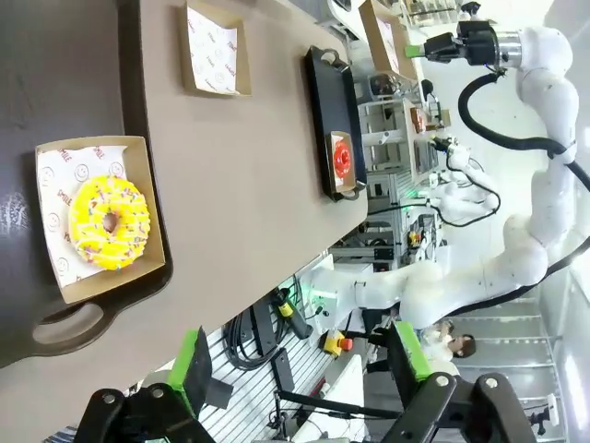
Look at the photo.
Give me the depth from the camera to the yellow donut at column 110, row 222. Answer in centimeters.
Maybe 29.9 cm.

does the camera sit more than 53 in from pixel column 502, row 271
no

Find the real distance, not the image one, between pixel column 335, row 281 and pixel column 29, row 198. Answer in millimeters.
Best guess: 887 mm.

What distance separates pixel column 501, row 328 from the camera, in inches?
Close to 144.2 in.

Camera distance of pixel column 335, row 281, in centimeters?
Depth: 102.3 cm.

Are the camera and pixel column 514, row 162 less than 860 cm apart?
yes

